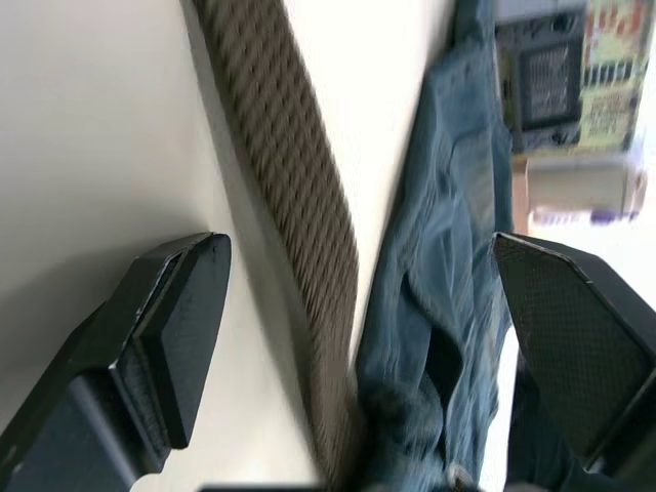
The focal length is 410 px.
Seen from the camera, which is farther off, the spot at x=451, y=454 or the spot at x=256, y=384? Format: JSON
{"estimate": "spot at x=451, y=454"}
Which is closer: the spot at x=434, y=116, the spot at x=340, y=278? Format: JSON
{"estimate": "spot at x=340, y=278"}
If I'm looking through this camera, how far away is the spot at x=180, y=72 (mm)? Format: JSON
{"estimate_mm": 92}
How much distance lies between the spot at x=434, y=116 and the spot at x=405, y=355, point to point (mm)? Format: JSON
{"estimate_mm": 142}
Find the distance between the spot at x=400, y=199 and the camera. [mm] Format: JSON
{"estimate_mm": 220}
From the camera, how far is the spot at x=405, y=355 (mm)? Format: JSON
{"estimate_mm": 214}
